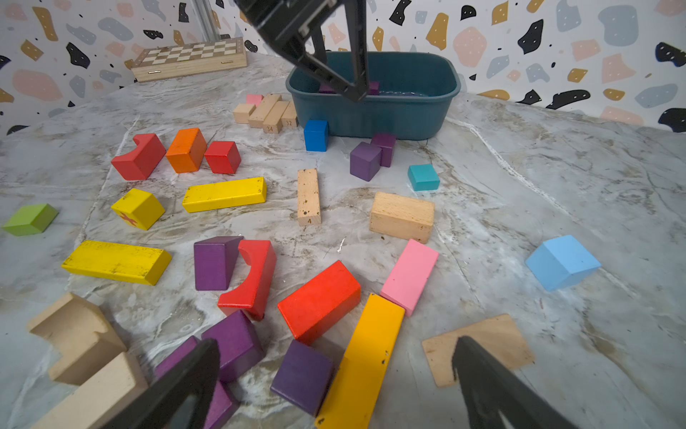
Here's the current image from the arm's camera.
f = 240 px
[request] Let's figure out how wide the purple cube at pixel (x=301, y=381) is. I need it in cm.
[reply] 3.2 cm
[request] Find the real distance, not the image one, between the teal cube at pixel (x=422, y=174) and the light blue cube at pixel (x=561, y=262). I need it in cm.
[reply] 14.6 cm
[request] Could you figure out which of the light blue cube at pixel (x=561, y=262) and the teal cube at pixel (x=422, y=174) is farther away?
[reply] the teal cube
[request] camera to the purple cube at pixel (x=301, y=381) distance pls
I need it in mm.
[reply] 148 mm
